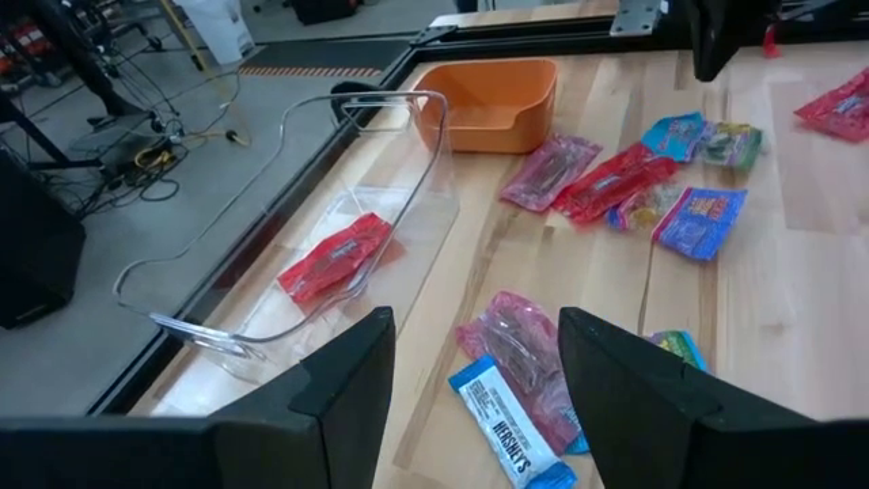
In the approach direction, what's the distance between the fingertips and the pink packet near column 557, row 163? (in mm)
Along the tool axis, the pink packet near column 557, row 163 sits beyond the tool tip by 336mm.
